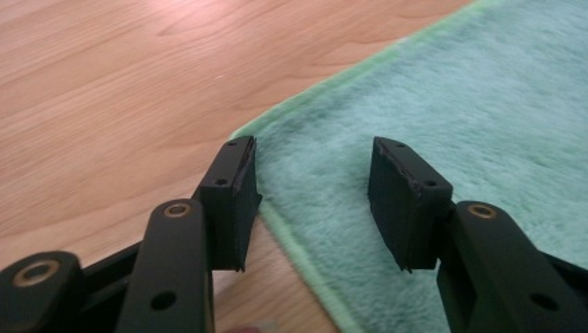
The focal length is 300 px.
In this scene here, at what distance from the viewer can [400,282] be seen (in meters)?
0.09

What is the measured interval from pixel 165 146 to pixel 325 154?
0.06 metres

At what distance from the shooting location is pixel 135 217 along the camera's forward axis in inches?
4.23

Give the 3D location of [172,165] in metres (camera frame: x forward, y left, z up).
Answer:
(0.115, 0.047, 0.000)

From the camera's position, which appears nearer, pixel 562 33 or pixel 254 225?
pixel 254 225

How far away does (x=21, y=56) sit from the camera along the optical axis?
13.4 centimetres

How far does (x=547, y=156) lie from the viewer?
0.12 metres

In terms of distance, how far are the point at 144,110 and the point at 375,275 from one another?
0.355ft

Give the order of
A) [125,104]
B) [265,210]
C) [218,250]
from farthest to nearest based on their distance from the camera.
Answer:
[125,104], [265,210], [218,250]

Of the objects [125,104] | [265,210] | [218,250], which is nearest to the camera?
[218,250]

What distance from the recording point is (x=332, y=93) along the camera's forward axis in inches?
4.56

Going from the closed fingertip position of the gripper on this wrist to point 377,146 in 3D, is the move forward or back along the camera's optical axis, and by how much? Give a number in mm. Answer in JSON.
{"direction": "back", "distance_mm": 17}

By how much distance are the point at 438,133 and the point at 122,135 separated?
0.398 feet

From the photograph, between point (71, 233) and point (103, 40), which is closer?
point (71, 233)

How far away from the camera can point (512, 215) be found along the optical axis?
0.10 metres

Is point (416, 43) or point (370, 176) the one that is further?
point (416, 43)

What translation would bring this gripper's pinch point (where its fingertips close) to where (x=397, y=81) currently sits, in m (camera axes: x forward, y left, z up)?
(0.009, -0.032, 0.036)

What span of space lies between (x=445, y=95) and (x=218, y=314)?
0.12 meters

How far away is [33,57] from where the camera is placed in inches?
5.27

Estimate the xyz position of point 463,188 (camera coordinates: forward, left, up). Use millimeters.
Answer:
(101, -57, -7)

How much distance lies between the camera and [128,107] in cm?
12.5

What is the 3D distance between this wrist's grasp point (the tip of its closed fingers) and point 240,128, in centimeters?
3.6

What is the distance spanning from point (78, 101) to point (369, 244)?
0.13 meters

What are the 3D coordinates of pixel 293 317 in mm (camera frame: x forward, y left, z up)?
(96, 0, -48)

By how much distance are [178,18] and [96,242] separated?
0.11m

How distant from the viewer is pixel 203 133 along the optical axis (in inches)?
4.75

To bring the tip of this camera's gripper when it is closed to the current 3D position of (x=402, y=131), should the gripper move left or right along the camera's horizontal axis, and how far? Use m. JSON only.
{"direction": "right", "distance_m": 0.029}
